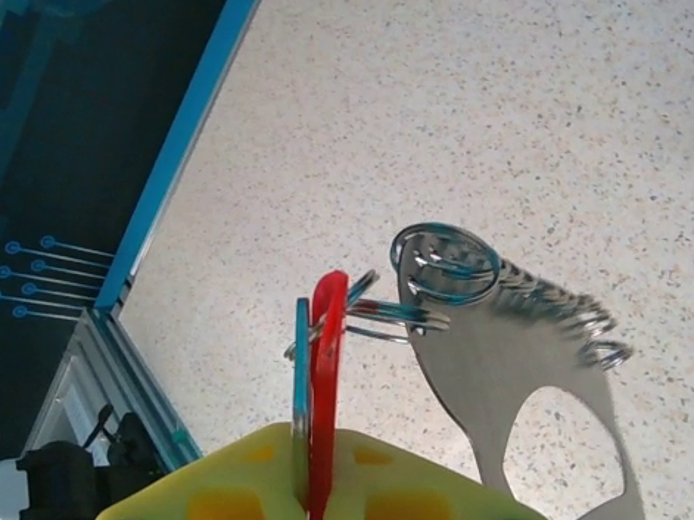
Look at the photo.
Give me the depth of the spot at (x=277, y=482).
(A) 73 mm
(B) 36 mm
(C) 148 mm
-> A
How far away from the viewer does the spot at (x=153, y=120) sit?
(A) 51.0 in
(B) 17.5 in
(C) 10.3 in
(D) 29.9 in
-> D
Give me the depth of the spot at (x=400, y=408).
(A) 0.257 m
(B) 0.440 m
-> B
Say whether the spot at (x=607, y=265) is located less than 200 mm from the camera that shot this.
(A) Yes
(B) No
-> B
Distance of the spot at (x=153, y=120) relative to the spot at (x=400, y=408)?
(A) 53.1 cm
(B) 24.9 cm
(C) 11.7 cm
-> A
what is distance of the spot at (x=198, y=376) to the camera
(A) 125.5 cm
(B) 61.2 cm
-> B
